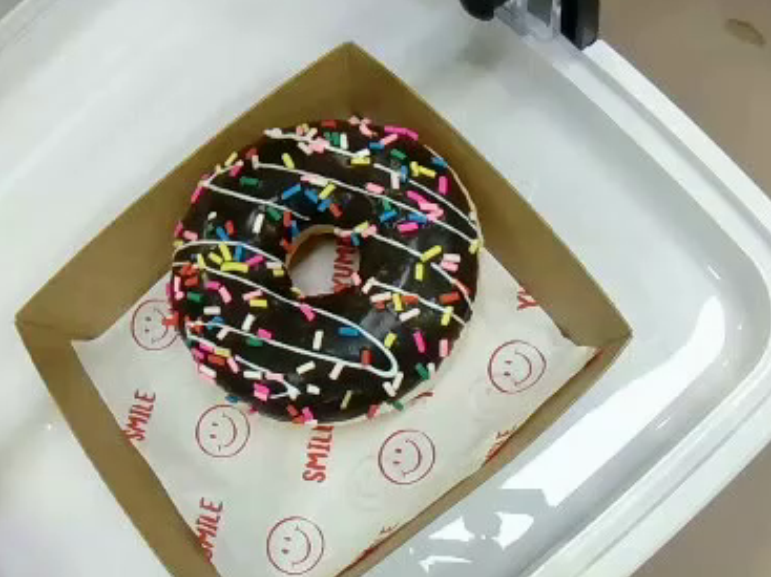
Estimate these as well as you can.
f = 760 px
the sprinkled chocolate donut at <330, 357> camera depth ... 20.4 centimeters
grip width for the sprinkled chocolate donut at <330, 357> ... 8.8 centimeters
